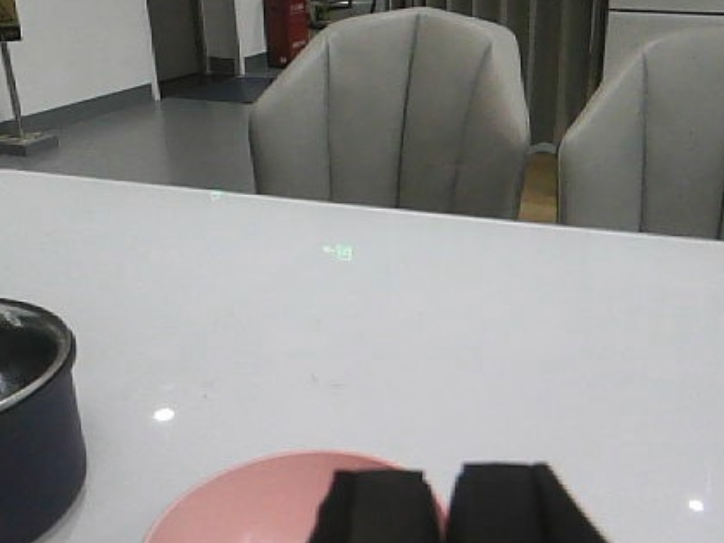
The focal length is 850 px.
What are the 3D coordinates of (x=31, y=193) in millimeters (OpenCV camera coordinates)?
(-394, -92, 1059)

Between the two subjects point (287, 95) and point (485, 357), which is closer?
point (485, 357)

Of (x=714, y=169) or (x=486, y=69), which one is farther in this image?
(x=486, y=69)

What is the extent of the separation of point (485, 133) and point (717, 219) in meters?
0.38

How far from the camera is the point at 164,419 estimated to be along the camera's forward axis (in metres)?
0.57

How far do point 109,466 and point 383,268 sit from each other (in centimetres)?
35.7

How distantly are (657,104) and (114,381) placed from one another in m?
0.94

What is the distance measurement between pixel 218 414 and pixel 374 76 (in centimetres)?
99.3

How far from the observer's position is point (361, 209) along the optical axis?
0.98 meters

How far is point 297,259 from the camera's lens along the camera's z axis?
842 mm

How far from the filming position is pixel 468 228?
90.7 cm

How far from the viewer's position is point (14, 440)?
0.42m

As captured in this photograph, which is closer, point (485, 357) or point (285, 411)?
point (285, 411)

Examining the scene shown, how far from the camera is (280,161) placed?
1.45 meters

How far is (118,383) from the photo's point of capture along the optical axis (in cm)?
62.1

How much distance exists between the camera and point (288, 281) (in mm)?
787

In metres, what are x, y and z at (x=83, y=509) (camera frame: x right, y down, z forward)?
(-0.154, 0.133, 0.484)

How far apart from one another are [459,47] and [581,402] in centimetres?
94.5

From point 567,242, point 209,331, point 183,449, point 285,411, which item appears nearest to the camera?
point 183,449

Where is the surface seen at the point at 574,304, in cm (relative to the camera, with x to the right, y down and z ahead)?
(18.4, 2.8, 72.2)

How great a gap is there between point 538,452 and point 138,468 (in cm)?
24.4

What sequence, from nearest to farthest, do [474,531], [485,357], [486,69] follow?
[474,531], [485,357], [486,69]

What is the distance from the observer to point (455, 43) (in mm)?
1406
